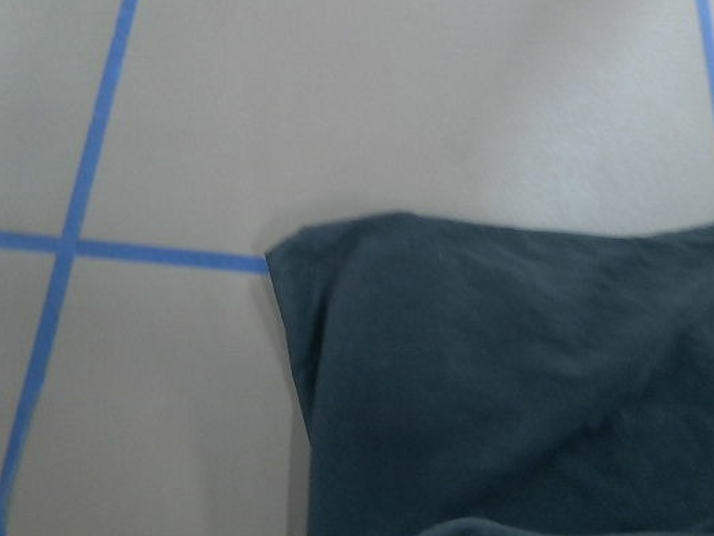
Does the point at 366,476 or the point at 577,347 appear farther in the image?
the point at 577,347

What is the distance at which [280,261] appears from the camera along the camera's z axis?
36.1 cm

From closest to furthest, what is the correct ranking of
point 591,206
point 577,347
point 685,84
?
point 577,347 < point 591,206 < point 685,84

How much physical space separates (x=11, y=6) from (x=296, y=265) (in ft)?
0.837

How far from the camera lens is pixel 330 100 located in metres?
0.402

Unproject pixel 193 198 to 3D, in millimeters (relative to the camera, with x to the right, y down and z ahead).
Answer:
(-95, -41, 374)

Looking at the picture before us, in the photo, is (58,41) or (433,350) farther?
(58,41)

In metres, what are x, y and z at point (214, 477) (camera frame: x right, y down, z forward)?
(-0.072, 0.106, 0.326)

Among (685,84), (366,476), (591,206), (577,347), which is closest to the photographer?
(366,476)

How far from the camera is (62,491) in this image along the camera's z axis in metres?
0.319

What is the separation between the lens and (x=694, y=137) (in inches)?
16.28

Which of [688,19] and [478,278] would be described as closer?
[478,278]

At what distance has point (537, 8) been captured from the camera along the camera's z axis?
17.26 inches

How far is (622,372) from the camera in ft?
1.142

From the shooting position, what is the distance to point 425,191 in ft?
1.266

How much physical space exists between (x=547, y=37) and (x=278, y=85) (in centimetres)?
18.8

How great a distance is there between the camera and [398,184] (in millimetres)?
386

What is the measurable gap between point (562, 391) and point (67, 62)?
1.158 feet

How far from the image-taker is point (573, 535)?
321mm

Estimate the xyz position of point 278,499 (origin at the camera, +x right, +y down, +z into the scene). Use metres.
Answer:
(-0.039, 0.117, 0.325)

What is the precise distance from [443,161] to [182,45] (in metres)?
0.182

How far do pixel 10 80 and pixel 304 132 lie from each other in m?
0.182

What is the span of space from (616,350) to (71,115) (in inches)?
13.58
